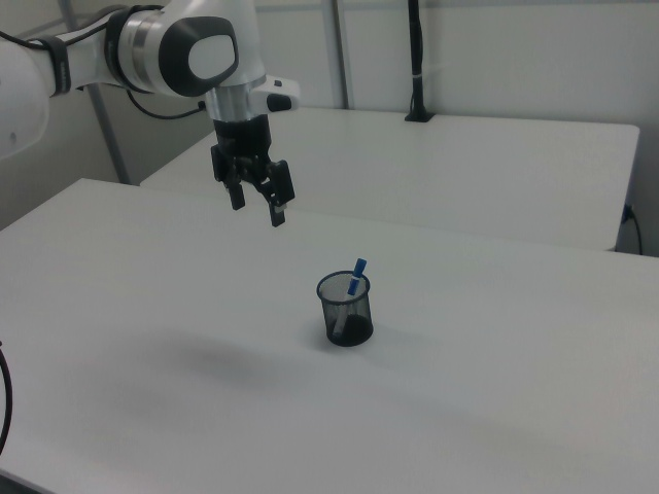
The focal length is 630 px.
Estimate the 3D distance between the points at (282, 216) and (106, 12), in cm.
35.2
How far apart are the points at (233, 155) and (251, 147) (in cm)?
2.9
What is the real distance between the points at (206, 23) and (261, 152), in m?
0.199
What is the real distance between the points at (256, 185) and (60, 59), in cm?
30.0
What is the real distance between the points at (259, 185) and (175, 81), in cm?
21.2
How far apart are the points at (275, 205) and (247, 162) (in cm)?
7.3
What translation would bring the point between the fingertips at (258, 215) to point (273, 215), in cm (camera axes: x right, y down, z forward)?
2.6, 0.2, -4.6
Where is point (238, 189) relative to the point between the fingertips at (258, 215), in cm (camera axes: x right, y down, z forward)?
-3.3, -4.0, 1.2
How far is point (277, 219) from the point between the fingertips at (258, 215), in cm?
5.4
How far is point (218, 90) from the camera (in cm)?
80.8
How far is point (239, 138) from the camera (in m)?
0.849
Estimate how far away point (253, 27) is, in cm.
79.1
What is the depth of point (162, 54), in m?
0.702
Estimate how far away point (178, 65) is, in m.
0.709
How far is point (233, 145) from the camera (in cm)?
85.7
